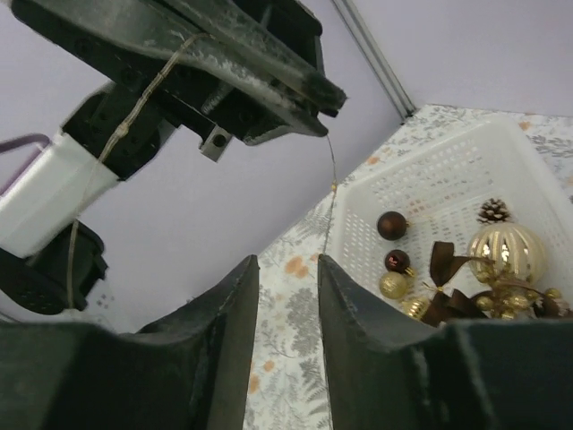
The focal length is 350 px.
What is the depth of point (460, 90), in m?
0.682
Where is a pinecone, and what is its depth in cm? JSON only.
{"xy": [494, 210], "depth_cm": 44.7}
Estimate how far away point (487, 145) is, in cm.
48.0
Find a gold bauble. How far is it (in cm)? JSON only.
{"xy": [516, 251], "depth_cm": 35.4}
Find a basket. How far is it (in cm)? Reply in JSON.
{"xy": [439, 185], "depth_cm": 53.8}
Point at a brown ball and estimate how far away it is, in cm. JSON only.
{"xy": [392, 224], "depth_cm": 54.5}
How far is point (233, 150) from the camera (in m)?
0.808
